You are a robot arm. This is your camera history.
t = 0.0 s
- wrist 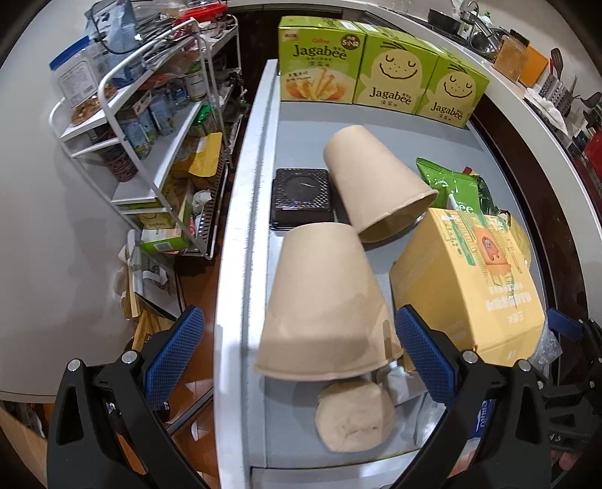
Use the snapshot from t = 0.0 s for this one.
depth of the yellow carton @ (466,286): 8.8 centimetres
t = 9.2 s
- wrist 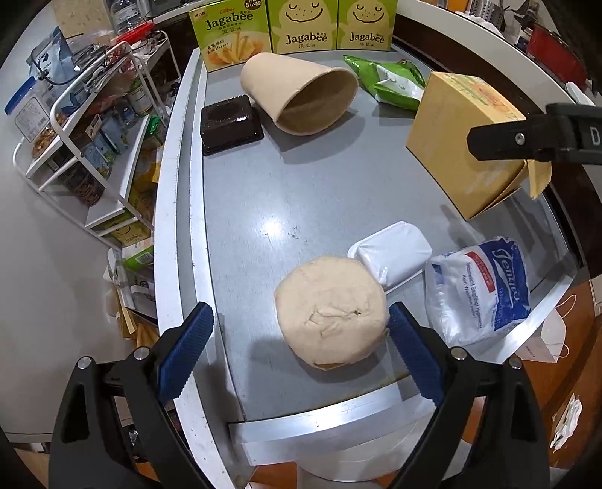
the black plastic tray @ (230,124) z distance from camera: 16.0 centimetres
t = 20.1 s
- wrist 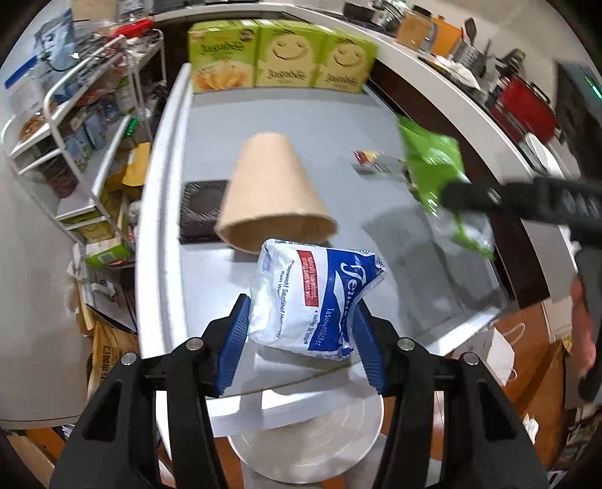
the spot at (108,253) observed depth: 52.5 centimetres
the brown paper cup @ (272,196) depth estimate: 14.4 centimetres
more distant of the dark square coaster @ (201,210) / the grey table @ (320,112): the grey table
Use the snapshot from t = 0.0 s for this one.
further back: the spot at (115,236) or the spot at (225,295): the spot at (115,236)
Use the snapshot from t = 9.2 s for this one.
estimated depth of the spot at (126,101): 50.0 centimetres
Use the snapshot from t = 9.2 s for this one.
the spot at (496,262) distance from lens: 9.2 centimetres
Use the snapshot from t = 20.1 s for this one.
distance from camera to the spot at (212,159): 22.4 centimetres
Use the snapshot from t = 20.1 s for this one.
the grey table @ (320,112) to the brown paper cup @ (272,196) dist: 23.3 centimetres
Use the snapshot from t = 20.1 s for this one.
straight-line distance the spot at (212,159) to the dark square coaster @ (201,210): 8.7 centimetres
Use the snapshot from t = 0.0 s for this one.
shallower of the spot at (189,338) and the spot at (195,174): the spot at (189,338)
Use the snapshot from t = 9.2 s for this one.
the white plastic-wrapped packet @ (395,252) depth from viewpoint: 11.6 centimetres
